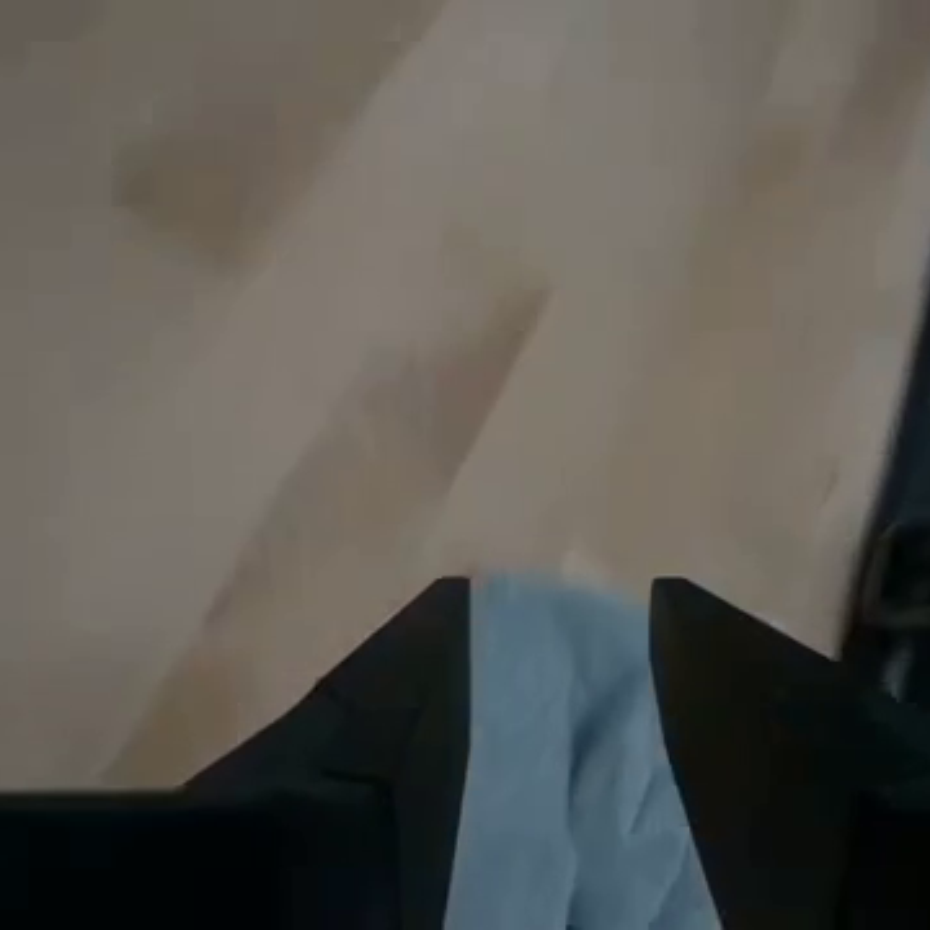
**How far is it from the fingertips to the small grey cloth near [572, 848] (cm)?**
Around 15.7 centimetres

